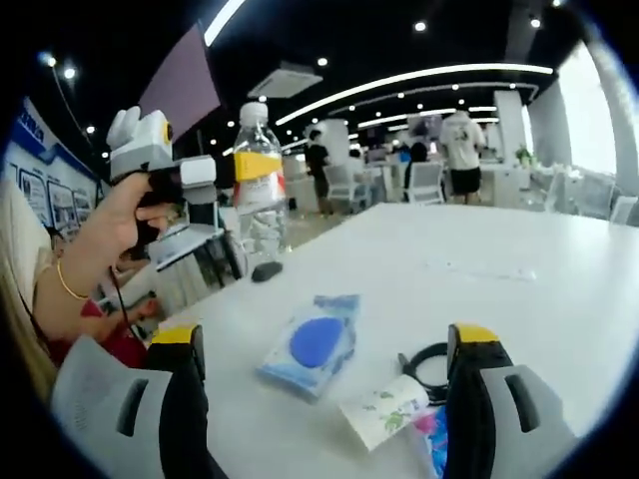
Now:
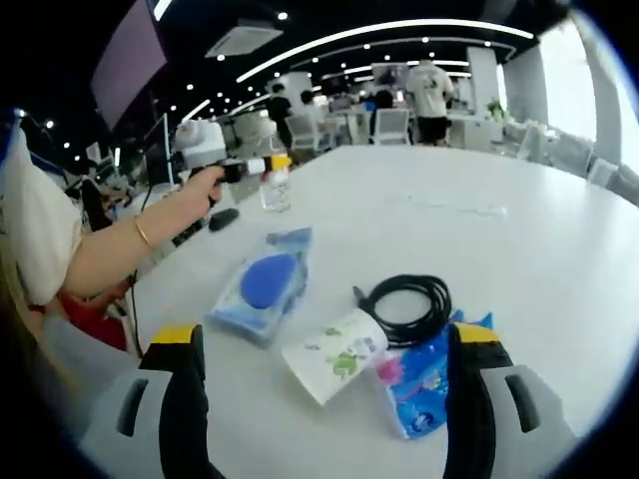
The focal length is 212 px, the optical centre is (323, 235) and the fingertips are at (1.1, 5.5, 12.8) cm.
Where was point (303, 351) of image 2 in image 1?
[361, 411]
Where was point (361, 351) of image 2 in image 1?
[408, 410]
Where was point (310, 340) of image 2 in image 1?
[366, 401]
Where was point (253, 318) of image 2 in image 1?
[303, 376]
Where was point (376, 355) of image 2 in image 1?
[419, 412]
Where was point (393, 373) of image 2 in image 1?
[429, 426]
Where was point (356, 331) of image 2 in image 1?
[406, 395]
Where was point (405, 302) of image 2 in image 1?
[441, 366]
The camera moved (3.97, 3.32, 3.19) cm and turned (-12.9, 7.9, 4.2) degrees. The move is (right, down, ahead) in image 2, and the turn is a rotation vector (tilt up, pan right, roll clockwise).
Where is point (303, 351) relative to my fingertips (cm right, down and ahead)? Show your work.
In image 1: (361, 411)
Lens distortion: too large to triangulate
Depth ≈ 14.6 cm
Right of the camera ≈ -1.6 cm
Down from the camera ≈ 9.0 cm
Offset = (right, down, depth) - fingertips = (-1.6, 9.0, 14.6) - (1.1, 5.5, 12.8) = (-2.7, 3.5, 1.8) cm
Would closing now pinch that exact spot? no
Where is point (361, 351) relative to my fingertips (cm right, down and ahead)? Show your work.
In image 1: (408, 410)
Lens distortion: too large to triangulate
Depth ≈ 15.1 cm
Right of the camera ≈ 3.1 cm
Down from the camera ≈ 9.4 cm
Offset = (right, down, depth) - fingertips = (3.1, 9.4, 15.1) - (1.1, 5.5, 12.8) = (2.0, 3.9, 2.3) cm
Would closing now pinch that exact spot? no
